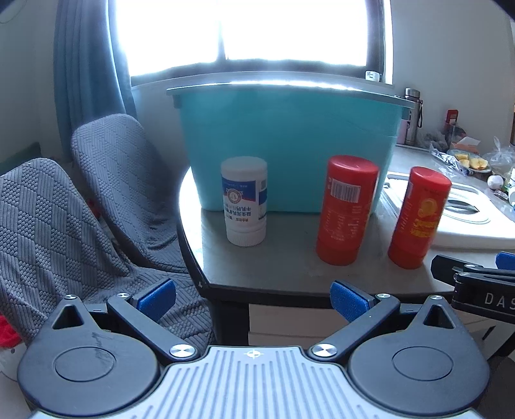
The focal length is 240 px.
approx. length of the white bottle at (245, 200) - 10.2 centimeters
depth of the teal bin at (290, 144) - 27.7 centimeters
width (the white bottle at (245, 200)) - 4.7 centimeters
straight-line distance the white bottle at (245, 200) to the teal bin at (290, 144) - 9.1 centimeters
